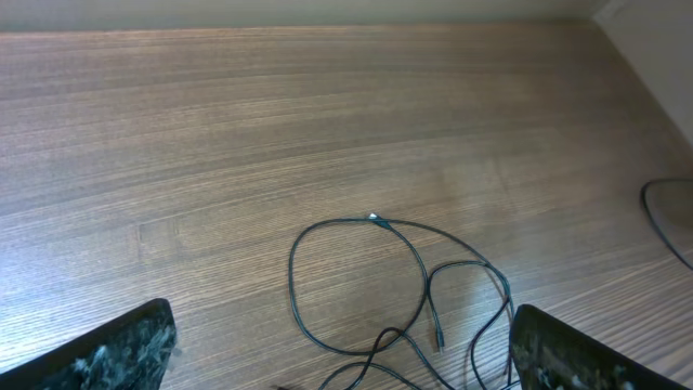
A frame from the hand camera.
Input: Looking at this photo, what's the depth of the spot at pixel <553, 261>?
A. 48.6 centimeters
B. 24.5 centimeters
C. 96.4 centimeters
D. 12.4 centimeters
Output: A
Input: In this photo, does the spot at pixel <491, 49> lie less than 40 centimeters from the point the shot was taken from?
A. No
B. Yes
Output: A
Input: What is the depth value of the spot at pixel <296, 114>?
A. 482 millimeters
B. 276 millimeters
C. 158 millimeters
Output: A
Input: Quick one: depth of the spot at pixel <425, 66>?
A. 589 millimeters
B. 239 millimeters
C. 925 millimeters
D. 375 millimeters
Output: A
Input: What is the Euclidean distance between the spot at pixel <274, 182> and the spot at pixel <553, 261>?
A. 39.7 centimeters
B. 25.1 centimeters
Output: A
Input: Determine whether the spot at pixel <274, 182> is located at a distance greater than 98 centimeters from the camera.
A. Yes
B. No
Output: B
